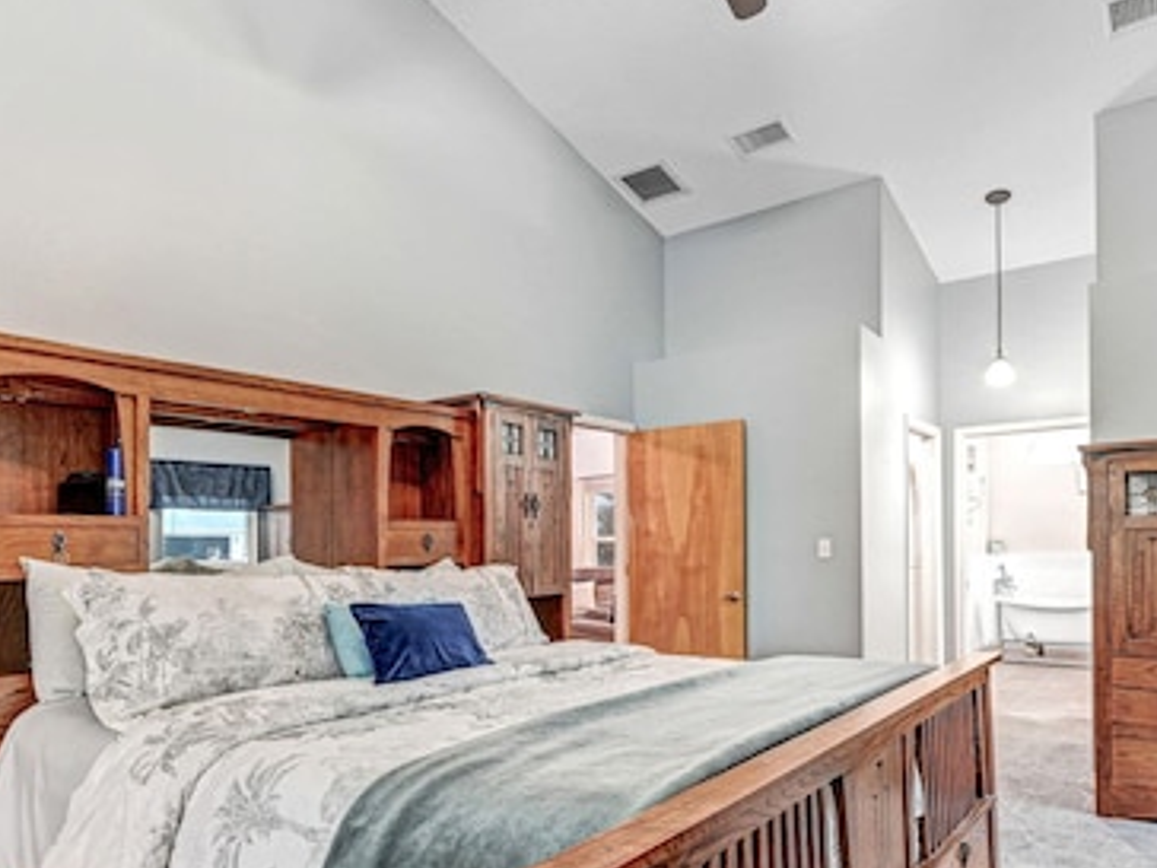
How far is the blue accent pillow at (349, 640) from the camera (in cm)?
257.0
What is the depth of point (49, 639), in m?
2.410
